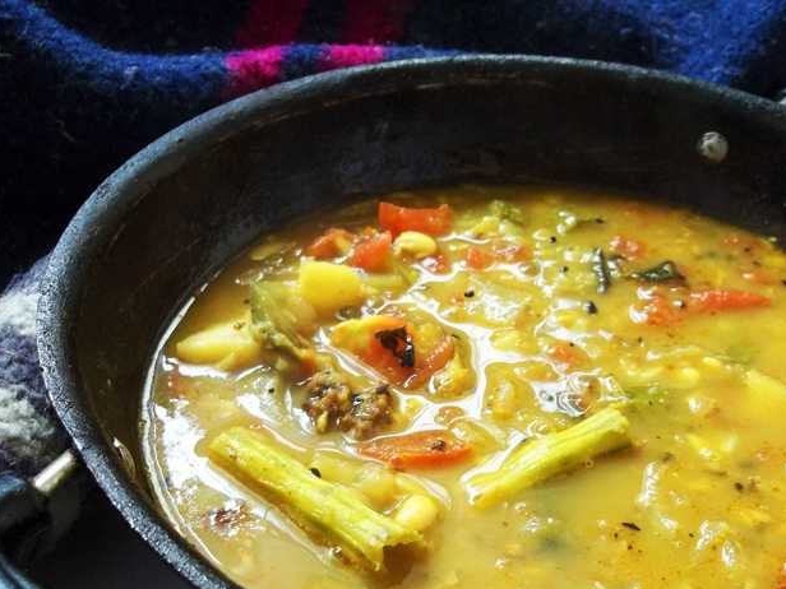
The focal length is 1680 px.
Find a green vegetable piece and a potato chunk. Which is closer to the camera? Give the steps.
Green vegetable piece: pixel (310, 499), depth ≈ 44.3 cm
Potato chunk: pixel (221, 346), depth ≈ 49.9 cm
Depths: 44.3 < 49.9
Closer: green vegetable piece
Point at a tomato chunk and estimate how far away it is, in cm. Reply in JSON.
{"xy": [417, 450], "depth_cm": 47.0}
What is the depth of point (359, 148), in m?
0.56
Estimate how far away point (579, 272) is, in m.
0.55
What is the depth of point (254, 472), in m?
0.46
